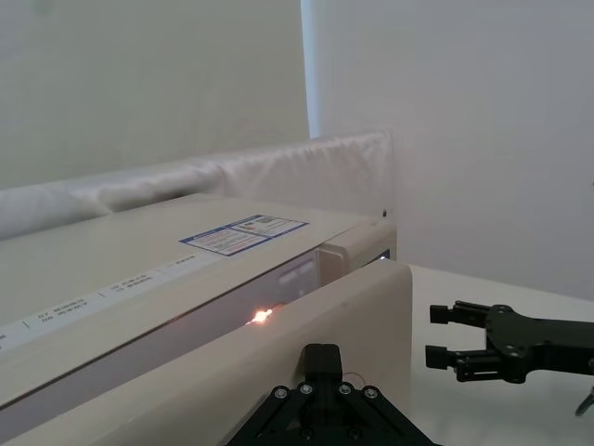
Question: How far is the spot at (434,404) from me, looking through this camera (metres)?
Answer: 0.43 metres

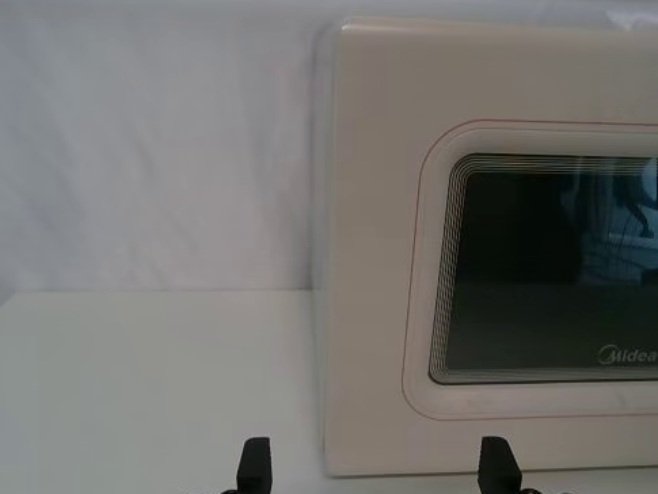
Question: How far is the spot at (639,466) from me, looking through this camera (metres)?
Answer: 0.31 metres

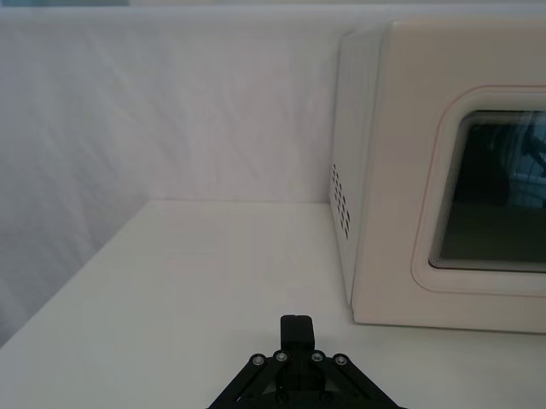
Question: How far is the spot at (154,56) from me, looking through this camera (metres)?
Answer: 0.49 metres

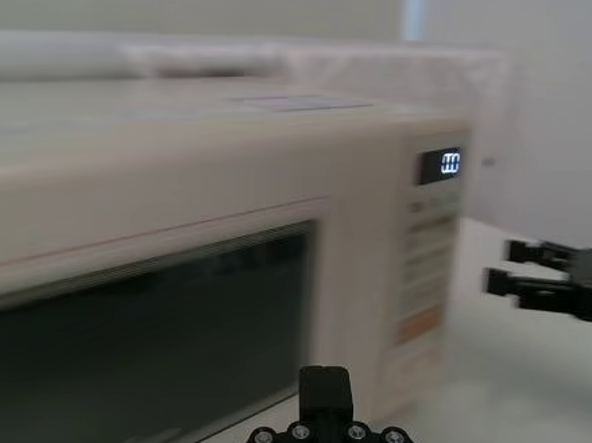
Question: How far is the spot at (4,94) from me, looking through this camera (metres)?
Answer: 0.37 metres

